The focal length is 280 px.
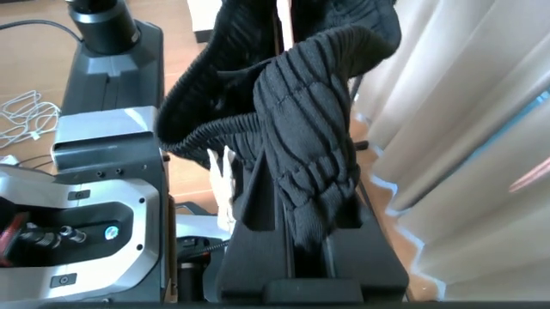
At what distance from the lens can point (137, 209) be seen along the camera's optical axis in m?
0.37

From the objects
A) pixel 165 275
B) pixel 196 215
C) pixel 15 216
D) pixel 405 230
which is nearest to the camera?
pixel 15 216

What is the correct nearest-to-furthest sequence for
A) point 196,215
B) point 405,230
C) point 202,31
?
point 196,215
point 405,230
point 202,31

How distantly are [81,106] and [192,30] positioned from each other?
1693mm

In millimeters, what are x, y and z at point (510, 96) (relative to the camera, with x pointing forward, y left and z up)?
(646, -564, 142)

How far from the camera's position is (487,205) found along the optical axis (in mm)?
802

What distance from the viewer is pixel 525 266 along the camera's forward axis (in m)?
0.73

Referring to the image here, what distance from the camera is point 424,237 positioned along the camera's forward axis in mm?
1137

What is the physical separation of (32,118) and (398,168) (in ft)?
6.49

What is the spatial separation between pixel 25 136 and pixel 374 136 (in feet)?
6.16

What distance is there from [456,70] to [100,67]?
0.88m

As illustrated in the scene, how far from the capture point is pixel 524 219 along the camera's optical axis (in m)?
0.63

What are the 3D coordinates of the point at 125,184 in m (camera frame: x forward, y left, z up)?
(0.389, 0.205, -0.040)

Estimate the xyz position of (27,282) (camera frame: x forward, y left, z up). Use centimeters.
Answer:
(31.2, 27.7, -14.3)

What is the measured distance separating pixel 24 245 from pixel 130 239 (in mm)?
113

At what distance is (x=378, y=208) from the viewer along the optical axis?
1.31m

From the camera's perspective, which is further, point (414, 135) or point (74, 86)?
point (414, 135)

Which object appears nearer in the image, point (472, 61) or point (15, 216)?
point (15, 216)

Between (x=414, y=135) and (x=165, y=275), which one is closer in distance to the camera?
(x=165, y=275)

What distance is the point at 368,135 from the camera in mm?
1469

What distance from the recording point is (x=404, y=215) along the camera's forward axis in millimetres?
1162

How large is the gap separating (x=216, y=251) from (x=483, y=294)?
0.86 meters

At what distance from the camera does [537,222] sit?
61.2 centimetres
